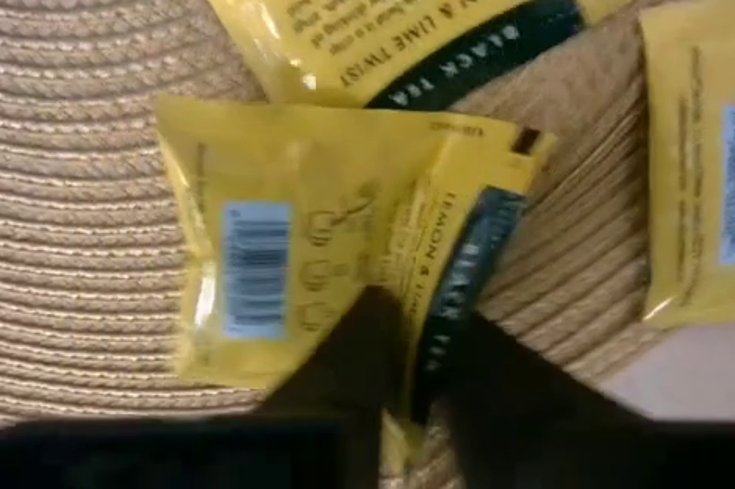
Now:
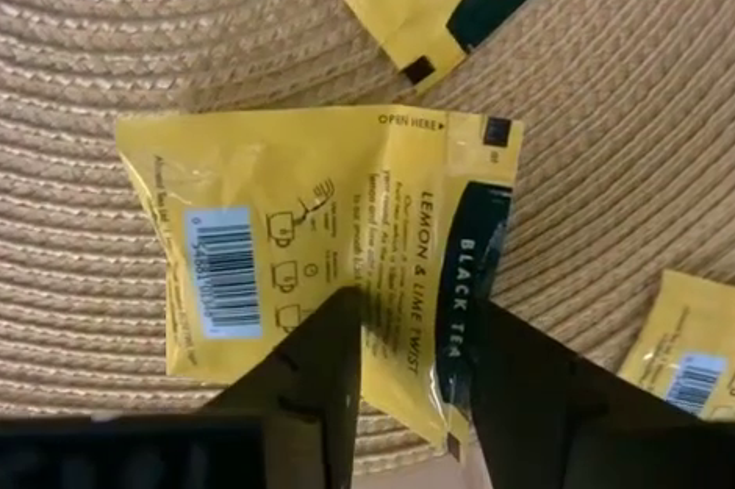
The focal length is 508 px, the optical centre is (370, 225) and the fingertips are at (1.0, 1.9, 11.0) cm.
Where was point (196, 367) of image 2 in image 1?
[207, 367]
